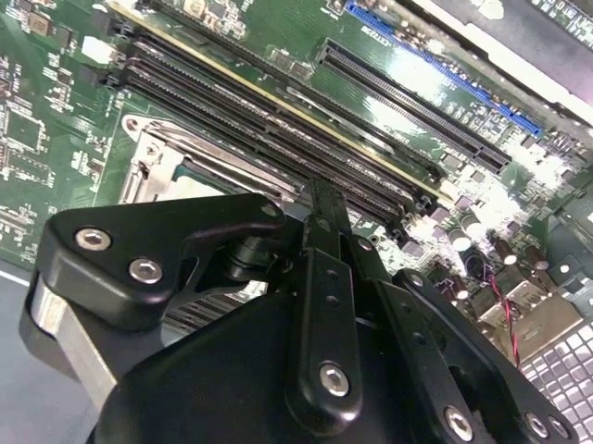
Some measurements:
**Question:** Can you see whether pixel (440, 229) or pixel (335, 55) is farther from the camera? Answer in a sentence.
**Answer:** I think pixel (440, 229).

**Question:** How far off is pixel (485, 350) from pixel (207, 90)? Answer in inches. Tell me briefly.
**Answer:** 5.4 inches

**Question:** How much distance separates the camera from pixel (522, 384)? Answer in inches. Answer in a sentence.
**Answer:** It's roughly 3.4 inches from the lens.

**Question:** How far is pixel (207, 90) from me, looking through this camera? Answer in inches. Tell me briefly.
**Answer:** Roughly 6.0 inches from the viewpoint.

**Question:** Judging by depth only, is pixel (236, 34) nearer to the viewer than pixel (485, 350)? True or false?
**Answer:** False

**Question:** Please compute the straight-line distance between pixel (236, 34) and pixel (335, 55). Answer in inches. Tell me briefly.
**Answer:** Estimated: 1.6 inches.

